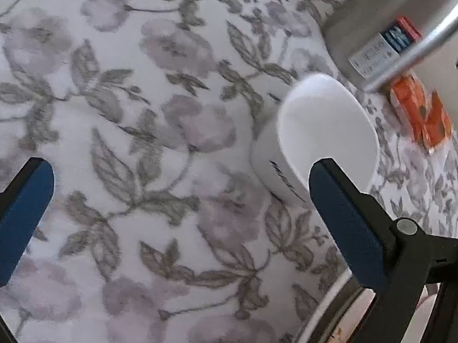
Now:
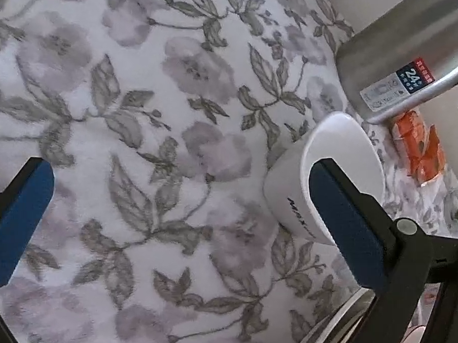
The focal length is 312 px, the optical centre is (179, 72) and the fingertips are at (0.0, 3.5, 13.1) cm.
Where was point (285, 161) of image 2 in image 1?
[268, 128]
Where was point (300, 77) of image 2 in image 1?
[283, 49]
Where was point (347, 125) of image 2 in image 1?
[330, 87]
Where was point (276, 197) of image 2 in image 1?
[263, 164]
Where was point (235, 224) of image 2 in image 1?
[222, 193]
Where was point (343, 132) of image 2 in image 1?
[327, 95]
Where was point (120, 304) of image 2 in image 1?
[108, 276]
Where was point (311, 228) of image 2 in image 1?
[301, 193]
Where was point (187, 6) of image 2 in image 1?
out of view
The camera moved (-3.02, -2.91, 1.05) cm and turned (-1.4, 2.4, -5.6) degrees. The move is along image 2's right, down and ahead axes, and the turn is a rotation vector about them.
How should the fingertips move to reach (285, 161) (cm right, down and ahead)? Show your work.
Match in image 1: (268, 128)
Lens distortion: too large to triangulate
Depth ≈ 23.2 cm
Right of the camera ≈ 8.5 cm
Down from the camera ≈ 7.1 cm
Offset = (right, down, depth) − fingertips = (8.5, 7.1, 23.2) − (0.0, 3.5, 13.1) = (8.5, 3.6, 10.1) cm
Is that point where the fingertips would close? no
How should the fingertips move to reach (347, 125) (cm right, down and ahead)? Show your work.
Match in image 1: (330, 87)
Lens distortion: too large to triangulate
Depth ≈ 25.2 cm
Right of the camera ≈ 15.3 cm
Down from the camera ≈ 4.8 cm
Offset = (right, down, depth) − fingertips = (15.3, 4.8, 25.2) − (0.0, 3.5, 13.1) = (15.3, 1.3, 12.1) cm
Is that point where the fingertips would close? no
